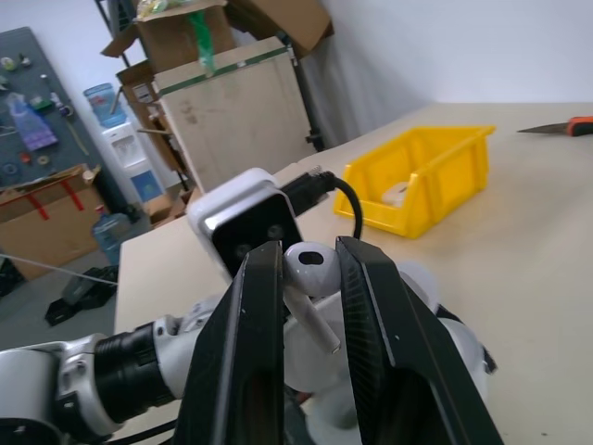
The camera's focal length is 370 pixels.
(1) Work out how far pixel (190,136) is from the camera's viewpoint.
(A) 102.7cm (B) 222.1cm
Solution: A
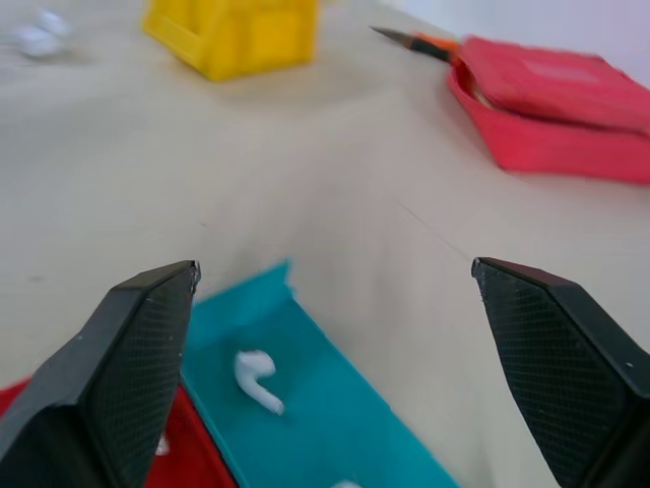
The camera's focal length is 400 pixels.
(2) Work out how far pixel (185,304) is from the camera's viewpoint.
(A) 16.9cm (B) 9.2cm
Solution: B
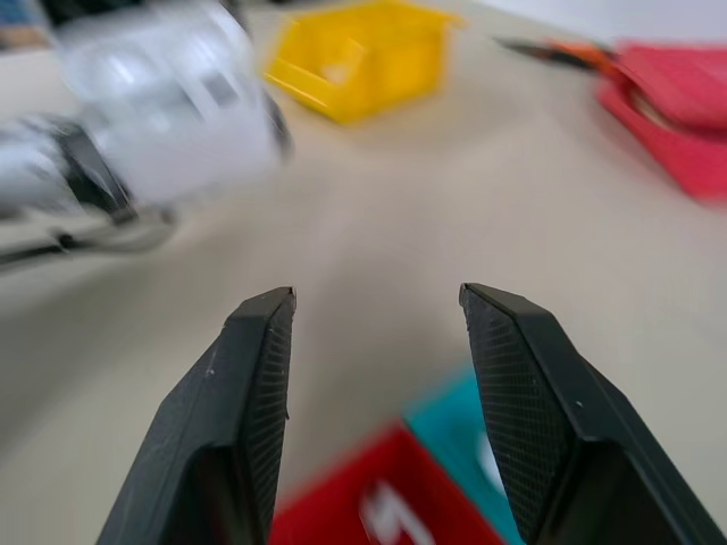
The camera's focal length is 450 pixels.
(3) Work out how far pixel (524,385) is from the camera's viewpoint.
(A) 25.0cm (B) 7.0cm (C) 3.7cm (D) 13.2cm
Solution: B
